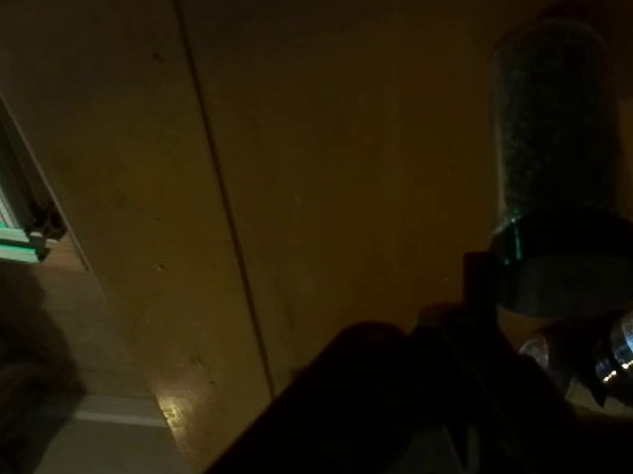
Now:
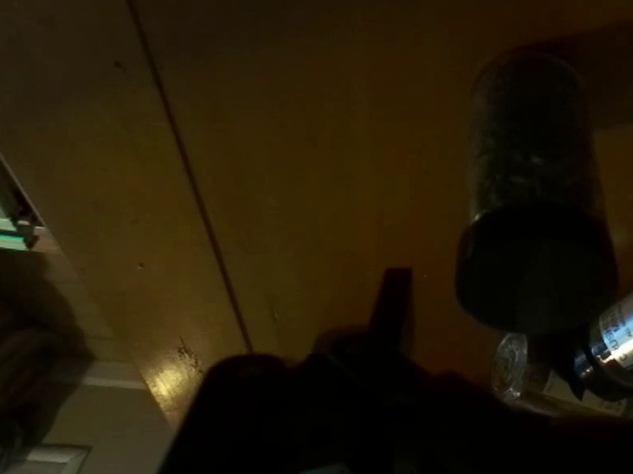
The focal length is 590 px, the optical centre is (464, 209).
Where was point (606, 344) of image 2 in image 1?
[630, 346]
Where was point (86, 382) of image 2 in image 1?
[76, 416]
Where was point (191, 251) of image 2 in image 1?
[212, 252]
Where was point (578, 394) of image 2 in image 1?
[600, 401]
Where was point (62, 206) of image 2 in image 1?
[87, 203]
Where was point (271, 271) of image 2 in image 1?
[291, 274]
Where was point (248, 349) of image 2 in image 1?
[262, 359]
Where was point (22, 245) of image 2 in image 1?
[33, 257]
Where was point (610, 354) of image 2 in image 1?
out of view
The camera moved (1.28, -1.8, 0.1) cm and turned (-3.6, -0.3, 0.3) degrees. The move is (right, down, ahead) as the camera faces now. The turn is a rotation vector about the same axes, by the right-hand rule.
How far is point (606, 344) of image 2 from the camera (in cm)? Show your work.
In image 1: (630, 346)
Lens distortion: small
Without the rotation = (630, 346) rotated by (3.6, 0.3, -0.3) degrees = (632, 307)
Disparity in y = 307 - 344 = -37 px
Pixels from centre = 307 - 209 = 98 px
Depth = (focal length * move down - pixels from centre * move ahead) / disparity = (590 * (-1.8) - 98 * 0.1) / (-37) = (-1062 - 9.8) / (-37) = -1071.8 / (-37) = 29.0 cm
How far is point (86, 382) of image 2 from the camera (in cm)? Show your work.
In image 1: (76, 416)
Lens distortion: small
Without the rotation = (76, 416) rotated by (3.6, 0.3, -0.3) degrees = (89, 377)
Disparity in y = 377 - 382 = -5 px, too small to triangulate
Estimated depth: about 226.8 cm
